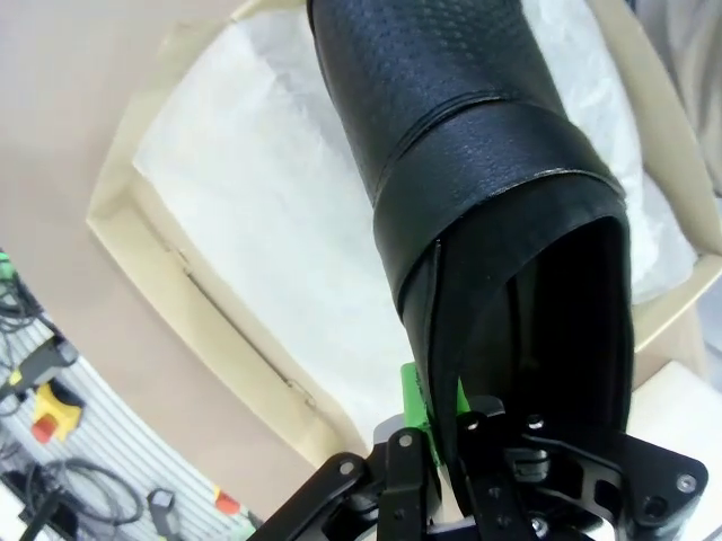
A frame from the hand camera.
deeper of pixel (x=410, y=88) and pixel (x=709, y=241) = pixel (x=709, y=241)
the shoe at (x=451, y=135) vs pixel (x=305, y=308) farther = pixel (x=305, y=308)
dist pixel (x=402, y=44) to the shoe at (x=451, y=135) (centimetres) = 3
